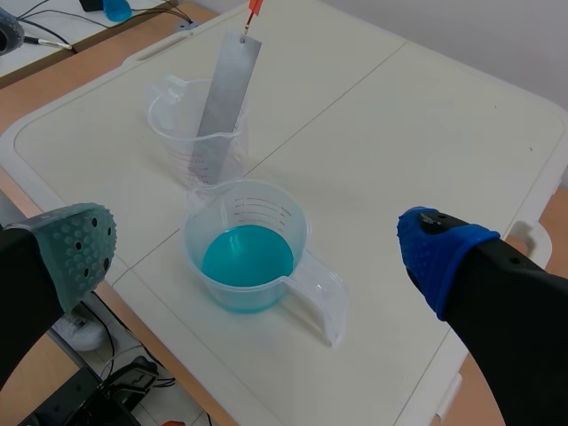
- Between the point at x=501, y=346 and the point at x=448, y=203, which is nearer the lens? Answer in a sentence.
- The point at x=501, y=346 sits closer.
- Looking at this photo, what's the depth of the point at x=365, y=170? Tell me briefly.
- About 0.396 metres.
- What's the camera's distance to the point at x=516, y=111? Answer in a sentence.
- I'd say 0.457 metres.
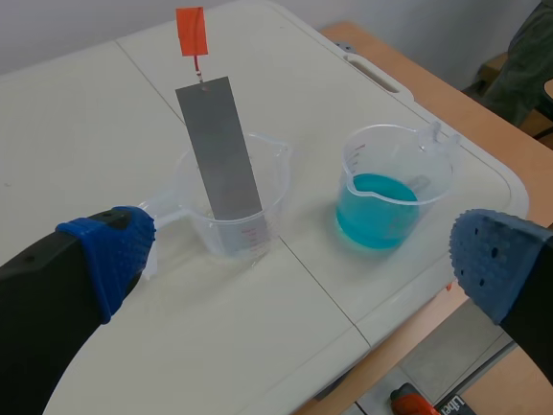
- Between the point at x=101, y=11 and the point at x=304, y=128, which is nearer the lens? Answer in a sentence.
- The point at x=304, y=128 sits closer.
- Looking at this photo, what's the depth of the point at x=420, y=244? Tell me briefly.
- About 0.366 metres.
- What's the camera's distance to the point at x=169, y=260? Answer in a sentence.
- I'd say 0.346 metres.
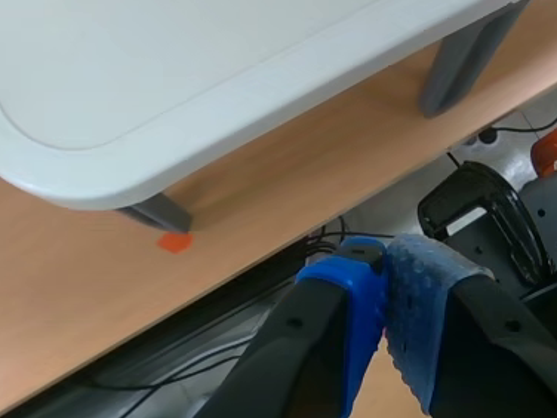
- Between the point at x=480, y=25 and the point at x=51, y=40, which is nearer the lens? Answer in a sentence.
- The point at x=51, y=40 sits closer.
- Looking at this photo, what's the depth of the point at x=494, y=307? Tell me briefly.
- About 0.094 metres.
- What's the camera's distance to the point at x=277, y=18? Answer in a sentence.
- I'd say 0.273 metres.
